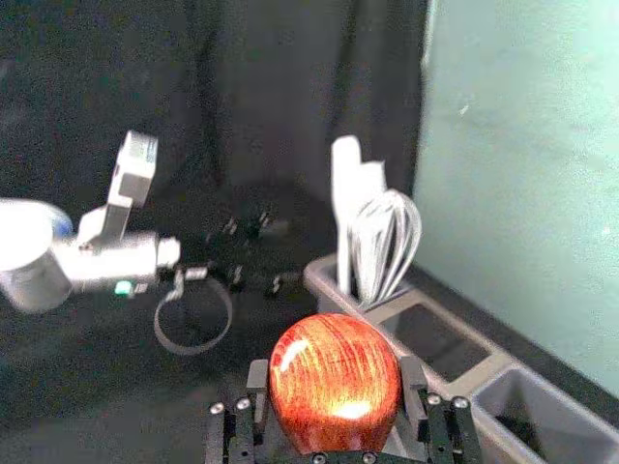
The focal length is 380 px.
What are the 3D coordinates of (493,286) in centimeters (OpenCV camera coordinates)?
(41.9, 12.2, 85.8)

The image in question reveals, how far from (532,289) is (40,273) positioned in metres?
0.83

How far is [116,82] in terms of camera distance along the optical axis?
67.5 centimetres

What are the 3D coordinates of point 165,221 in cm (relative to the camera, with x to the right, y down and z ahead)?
(-27.3, -2.1, 72.7)

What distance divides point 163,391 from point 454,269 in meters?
0.75

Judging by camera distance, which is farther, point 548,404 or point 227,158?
point 227,158

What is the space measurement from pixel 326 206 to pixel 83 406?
1.809 ft

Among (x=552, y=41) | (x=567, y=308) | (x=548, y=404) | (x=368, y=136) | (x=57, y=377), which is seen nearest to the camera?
(x=548, y=404)

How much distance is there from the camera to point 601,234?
2.117ft

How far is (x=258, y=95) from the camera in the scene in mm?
794

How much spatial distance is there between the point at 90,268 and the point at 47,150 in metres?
0.44

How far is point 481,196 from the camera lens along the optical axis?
32.36 inches

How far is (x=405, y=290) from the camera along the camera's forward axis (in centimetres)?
29.6

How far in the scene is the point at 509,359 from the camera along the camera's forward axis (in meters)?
0.24

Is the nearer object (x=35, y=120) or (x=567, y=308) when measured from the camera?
(x=35, y=120)

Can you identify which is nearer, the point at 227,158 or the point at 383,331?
the point at 383,331

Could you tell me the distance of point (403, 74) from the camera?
0.83 meters

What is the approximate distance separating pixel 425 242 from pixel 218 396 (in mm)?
741

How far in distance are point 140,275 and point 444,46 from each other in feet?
2.48

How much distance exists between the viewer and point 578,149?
25.13 inches

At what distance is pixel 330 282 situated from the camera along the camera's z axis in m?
0.30

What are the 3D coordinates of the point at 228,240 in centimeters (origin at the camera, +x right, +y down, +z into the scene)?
(-9.0, 0.8, 43.1)

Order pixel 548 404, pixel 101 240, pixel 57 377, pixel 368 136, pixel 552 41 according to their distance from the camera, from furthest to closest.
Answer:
pixel 368 136 > pixel 552 41 > pixel 57 377 > pixel 101 240 > pixel 548 404
